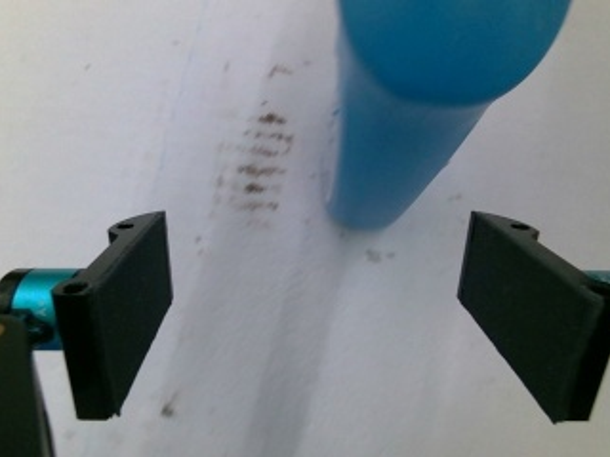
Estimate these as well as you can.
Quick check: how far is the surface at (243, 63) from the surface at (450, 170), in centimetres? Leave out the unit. 14.5
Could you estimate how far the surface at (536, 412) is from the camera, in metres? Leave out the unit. 0.224
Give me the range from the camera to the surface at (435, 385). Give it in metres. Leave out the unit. 0.227
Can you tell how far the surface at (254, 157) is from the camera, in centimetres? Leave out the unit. 25.1
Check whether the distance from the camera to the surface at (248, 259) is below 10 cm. nope
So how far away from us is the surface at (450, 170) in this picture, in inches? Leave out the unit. 9.8
